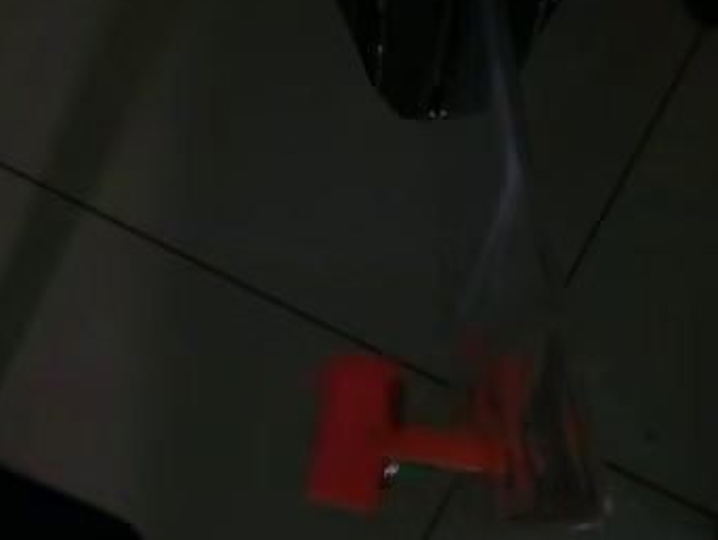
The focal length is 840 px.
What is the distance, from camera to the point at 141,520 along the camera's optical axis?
0.80 m

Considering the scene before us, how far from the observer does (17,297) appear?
0.74 m

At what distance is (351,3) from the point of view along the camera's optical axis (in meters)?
0.09

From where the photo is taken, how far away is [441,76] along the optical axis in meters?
0.09

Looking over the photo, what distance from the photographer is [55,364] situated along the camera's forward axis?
29.81 inches

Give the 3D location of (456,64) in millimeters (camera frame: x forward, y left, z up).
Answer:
(86, -10, 22)

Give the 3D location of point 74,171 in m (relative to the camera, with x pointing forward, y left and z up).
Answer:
(0.719, 0.246, 0.086)

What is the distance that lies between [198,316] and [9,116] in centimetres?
23.7

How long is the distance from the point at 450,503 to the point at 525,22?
766mm

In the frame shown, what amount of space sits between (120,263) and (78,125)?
0.13 m

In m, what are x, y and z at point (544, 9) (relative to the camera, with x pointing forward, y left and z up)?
(0.080, -0.018, 0.026)

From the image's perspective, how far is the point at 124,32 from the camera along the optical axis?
0.69 m

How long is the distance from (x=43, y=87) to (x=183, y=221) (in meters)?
0.17

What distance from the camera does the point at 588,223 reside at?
28.83 inches

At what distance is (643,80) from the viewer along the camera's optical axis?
0.70 meters

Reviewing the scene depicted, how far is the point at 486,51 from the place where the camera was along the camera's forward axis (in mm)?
76

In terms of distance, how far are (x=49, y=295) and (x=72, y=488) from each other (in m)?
0.18
